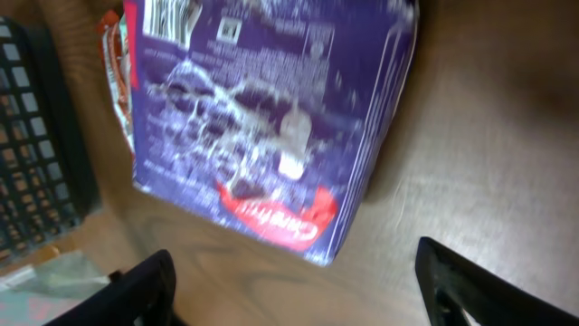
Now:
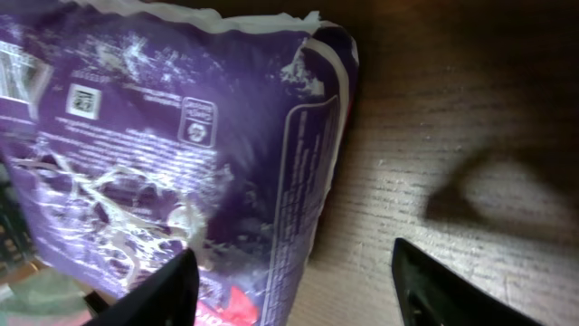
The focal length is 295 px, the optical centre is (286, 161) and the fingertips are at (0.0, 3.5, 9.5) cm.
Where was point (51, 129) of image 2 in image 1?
[201, 52]
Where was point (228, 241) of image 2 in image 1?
[328, 138]
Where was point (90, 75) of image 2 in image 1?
[235, 11]
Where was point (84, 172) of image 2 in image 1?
[223, 82]
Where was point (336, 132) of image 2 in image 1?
[411, 58]
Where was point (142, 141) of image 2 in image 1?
[272, 57]
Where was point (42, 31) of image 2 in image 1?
out of view
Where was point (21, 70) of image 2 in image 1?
[181, 9]
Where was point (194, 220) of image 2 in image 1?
[301, 122]
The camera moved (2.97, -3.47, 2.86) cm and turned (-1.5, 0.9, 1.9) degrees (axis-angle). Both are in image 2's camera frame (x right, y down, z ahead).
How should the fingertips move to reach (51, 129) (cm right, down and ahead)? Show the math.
Match in image 1: (201, 52)
Lens distortion: small
Without the rotation = (201, 52) rotated by (1.5, -0.9, -1.9) degrees = (191, 46)
Parallax in x = 191 - 51 = 140 px
Pixels from centre = 191 - 286 = -95 px
Depth = (focal length · move right - pixels from centre · move ahead) / parallax = (295 · 2.97 - (-95) · 2.86) / 140 = (876.15 - (-271.7)) / 140 = 1147.85 / 140 = 8.2 cm
Right of the camera ≈ -6.7 cm
Down from the camera ≈ -0.9 cm
Offset = (right, down, depth) - fingertips = (-6.7, -0.9, 8.2) - (0.0, 3.5, 9.5) = (-6.7, -4.4, -1.3) cm
Between the fingers? no
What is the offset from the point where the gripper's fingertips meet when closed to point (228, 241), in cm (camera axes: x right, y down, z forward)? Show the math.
Match in image 1: (328, 138)
Lens distortion: small
Without the rotation = (328, 138) rotated by (1.5, -0.9, -1.9) degrees = (322, 129)
Parallax in y = 129 - 241 = -112 px
Pixels from centre = 129 - 161 = -32 px
Depth = (focal length · move down - pixels from centre · move ahead) / parallax = (295 · (-3.47) - (-32) · 2.86) / (-112) = (-1023.65 - (-91.52)) / (-112) = -932.13 / (-112) = 8.3 cm
Right of the camera = (x - centre x) · depth / focal length = (228 - 286) · 8.3 / 295 = -1.6 cm
Down from the camera = (y - centre y) · depth / focal length = (241 - 161) · 8.3 / 295 = 2.3 cm
Offset = (right, down, depth) - fingertips = (-1.6, 2.3, 8.3) - (0.0, 3.5, 9.5) = (-1.6, -1.2, -1.2) cm
Between the fingers? maybe
